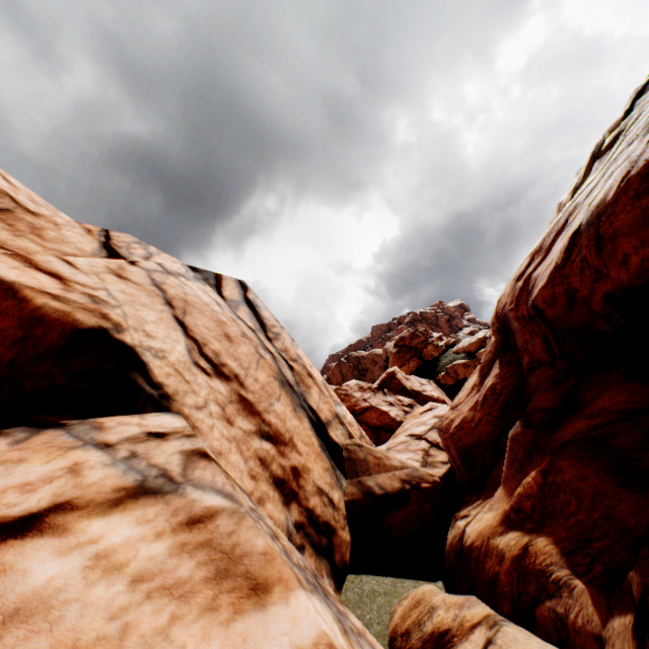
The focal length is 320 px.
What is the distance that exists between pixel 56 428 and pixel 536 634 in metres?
7.66

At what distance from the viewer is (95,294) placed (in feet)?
22.8

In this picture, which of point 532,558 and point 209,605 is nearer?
point 209,605

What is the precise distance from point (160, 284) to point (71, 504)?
701 cm

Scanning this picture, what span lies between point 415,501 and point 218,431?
7218 mm

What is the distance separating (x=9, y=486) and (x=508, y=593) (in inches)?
287

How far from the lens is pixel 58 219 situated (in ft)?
33.0

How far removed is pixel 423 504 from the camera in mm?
10836

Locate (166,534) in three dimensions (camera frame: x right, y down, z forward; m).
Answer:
(-1.72, 2.29, 3.54)

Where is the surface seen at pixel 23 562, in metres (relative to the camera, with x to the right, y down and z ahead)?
(-2.76, 2.18, 2.98)

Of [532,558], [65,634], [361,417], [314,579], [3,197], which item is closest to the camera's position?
[65,634]

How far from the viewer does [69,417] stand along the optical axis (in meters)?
5.45

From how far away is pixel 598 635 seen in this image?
3830 mm

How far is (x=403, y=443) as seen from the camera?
58.2 ft

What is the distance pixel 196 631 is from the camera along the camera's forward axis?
270cm

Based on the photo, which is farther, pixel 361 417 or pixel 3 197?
pixel 361 417

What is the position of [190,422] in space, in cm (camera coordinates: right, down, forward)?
(-286, 208, 690)

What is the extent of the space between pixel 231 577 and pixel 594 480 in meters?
5.56

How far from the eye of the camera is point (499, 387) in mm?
10055

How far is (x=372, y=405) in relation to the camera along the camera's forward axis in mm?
26469

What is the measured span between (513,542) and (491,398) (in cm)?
511

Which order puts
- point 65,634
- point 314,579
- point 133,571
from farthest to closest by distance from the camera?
point 314,579
point 133,571
point 65,634

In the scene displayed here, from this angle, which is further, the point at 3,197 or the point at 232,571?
the point at 3,197
